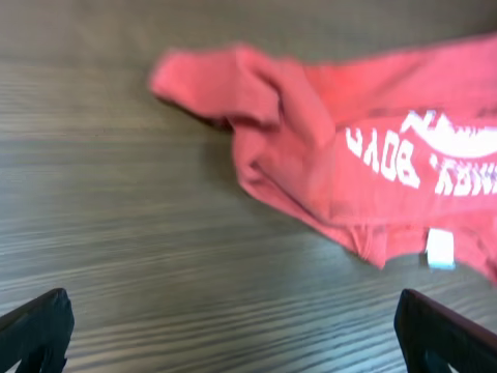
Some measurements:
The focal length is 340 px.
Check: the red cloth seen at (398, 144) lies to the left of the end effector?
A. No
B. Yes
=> A. No
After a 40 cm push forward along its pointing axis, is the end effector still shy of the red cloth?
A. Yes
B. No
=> B. No
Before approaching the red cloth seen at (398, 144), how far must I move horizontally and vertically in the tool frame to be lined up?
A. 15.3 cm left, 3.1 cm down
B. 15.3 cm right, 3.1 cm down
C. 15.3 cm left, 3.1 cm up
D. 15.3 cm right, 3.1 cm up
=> B. 15.3 cm right, 3.1 cm down
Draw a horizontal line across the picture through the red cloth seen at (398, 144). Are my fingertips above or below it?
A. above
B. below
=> B. below
